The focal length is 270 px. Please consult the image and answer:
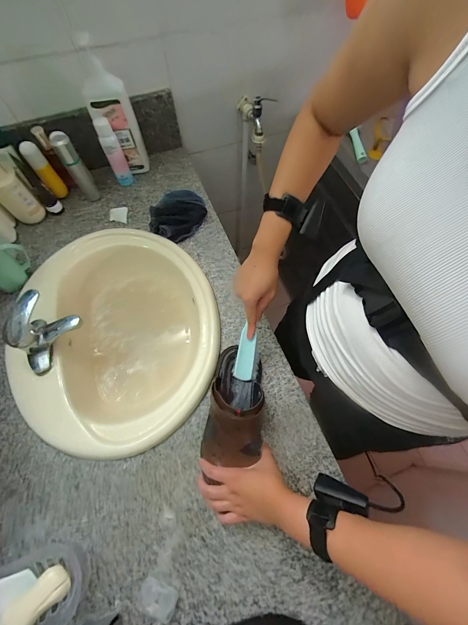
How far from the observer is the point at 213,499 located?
0.429 metres

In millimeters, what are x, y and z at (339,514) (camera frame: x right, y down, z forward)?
(128, 244, 322)

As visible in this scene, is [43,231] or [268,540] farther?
[43,231]

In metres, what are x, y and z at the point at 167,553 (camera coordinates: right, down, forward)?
(-0.109, 0.397, 0.438)

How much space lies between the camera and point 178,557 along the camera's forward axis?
17.20 inches

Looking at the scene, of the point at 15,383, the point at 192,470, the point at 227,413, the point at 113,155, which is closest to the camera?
the point at 227,413

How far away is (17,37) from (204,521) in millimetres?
1097

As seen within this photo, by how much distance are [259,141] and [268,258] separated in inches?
21.23

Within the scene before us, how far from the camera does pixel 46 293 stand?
2.043 ft

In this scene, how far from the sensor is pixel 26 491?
0.472 metres

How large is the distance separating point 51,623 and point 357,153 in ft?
3.672

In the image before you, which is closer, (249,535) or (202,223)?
(249,535)

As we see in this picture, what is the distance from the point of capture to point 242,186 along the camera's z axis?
1074 millimetres

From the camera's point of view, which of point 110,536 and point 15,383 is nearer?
point 110,536

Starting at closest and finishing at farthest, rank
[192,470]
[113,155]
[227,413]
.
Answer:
[227,413] → [192,470] → [113,155]

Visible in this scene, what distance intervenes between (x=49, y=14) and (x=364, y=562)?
3.280ft

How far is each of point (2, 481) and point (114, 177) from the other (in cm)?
74.7

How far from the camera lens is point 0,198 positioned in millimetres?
631

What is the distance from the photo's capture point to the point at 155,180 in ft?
2.553

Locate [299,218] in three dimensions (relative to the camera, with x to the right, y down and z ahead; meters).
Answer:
(0.110, -0.159, 0.449)

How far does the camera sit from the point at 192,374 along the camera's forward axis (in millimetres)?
561

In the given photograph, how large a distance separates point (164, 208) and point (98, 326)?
13.37 inches

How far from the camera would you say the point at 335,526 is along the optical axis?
0.310 meters
